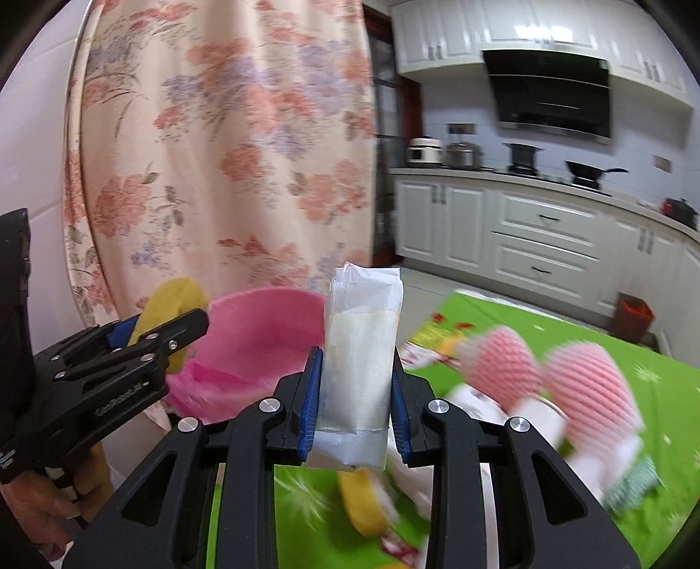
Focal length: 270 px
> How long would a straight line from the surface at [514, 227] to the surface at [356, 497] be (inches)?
about 65.7 in
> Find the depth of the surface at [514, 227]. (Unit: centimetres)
about 139.1 cm
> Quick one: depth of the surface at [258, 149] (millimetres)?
about 403 mm
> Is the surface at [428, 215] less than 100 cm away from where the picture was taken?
no
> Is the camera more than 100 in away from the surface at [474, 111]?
no
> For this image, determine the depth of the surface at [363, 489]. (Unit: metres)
about 0.154 m
